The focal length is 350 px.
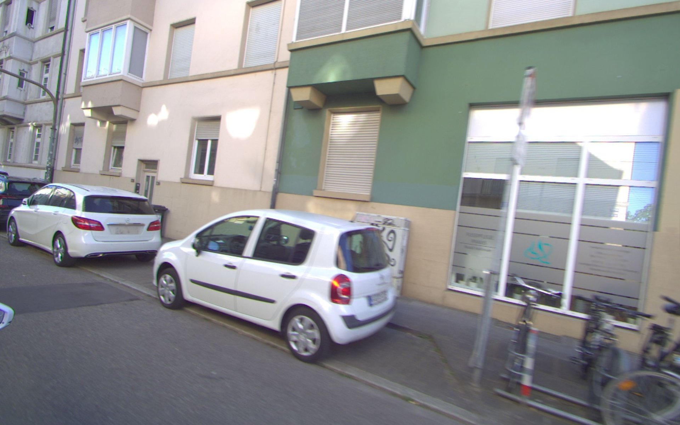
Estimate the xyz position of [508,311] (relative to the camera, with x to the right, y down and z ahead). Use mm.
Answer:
(3002, 1550, 6275)

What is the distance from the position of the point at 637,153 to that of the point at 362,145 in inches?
200

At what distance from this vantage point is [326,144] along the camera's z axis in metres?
8.74

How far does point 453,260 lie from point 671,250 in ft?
10.7

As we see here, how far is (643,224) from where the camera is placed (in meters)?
5.60

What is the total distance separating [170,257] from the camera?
5.04 meters

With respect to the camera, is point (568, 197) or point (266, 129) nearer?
point (568, 197)

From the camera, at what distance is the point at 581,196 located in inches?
237

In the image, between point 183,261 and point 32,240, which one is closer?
point 183,261

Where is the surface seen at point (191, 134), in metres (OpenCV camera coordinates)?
(-4.95, -2.78, 11.49)

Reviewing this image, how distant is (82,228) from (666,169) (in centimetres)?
993

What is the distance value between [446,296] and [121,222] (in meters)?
6.62

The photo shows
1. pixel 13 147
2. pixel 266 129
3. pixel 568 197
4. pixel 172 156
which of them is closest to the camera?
pixel 568 197

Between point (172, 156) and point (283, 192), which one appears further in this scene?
point (172, 156)

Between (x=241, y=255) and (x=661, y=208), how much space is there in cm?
629

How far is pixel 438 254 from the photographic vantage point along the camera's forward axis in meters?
7.00

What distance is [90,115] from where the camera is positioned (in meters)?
13.8

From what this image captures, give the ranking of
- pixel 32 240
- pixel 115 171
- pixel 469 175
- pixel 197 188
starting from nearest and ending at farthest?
pixel 469 175
pixel 32 240
pixel 197 188
pixel 115 171

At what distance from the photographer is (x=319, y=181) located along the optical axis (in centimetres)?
869

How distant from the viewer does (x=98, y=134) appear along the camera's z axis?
576 inches

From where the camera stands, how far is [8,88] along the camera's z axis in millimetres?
18395

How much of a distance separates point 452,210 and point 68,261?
24.4ft

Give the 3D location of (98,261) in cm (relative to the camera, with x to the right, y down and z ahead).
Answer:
(-528, 84, 760)
